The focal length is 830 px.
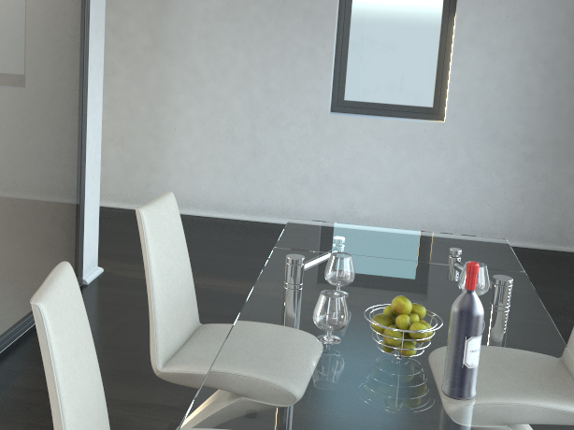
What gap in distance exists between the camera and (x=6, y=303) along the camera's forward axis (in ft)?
12.7

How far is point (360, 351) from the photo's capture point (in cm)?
222

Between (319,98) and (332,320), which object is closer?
(332,320)

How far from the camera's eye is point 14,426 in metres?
3.20

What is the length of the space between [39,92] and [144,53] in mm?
2605

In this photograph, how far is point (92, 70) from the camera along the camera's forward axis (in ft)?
15.2

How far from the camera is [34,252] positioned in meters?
4.11

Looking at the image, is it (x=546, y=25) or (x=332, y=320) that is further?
(x=546, y=25)

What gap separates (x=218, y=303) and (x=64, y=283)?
9.04 ft

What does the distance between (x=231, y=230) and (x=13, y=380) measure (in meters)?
2.90

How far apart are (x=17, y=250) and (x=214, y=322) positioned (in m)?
1.09

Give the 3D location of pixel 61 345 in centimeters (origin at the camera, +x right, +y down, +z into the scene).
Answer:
(-49, 28, 182)

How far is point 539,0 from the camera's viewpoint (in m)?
6.04

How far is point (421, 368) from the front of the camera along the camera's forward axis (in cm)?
214

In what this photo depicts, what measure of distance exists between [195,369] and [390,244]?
104cm

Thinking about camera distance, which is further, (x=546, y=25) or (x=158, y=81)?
(x=158, y=81)

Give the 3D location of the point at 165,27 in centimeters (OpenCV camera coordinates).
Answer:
(-95, -147, 642)

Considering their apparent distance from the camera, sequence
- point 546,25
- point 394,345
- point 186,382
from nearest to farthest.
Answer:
point 394,345 → point 186,382 → point 546,25

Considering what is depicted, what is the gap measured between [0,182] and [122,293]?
128 centimetres

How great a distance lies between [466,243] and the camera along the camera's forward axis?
3.43 meters

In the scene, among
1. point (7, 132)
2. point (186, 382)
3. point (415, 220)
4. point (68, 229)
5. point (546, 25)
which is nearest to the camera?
point (186, 382)

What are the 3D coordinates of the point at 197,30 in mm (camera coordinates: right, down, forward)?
(-696, -1439, 6393)

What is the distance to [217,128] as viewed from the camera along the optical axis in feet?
21.5
